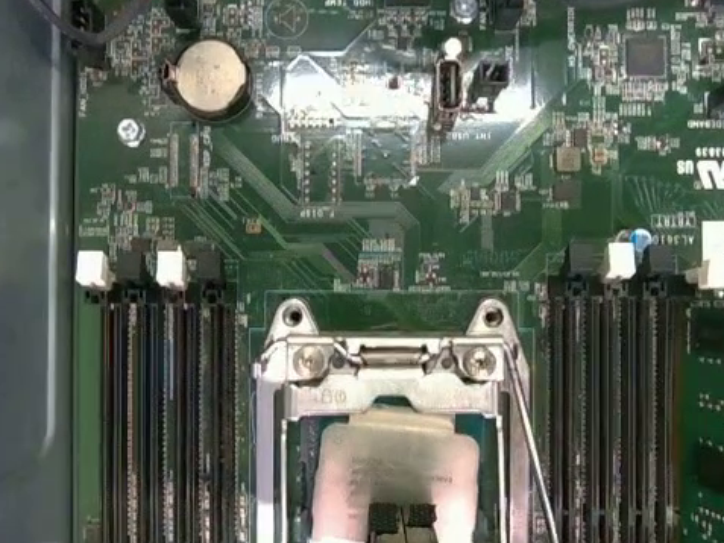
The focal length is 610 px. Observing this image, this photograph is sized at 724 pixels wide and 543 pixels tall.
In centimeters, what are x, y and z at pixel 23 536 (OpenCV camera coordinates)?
(-8.5, 6.7, 14.8)

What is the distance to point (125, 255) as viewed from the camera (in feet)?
0.500

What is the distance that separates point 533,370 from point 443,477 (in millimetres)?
39

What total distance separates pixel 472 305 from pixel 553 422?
3.9cm

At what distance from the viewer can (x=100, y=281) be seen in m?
0.153

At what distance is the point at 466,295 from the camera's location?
0.553ft

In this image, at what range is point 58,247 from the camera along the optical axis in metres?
0.165

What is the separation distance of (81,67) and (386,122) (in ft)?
0.290

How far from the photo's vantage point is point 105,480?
16.4cm

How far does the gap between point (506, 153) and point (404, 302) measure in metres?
0.051

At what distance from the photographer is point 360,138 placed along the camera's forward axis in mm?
172

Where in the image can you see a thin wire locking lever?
(535, 451)

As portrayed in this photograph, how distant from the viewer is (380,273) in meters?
0.169

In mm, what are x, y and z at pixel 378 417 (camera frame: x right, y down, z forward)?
(4, 39, 158)

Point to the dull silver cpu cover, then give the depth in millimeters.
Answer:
[387, 360], 162 millimeters

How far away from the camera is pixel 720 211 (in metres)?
0.169

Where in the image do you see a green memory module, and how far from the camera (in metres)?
[718, 458], 0.145 metres
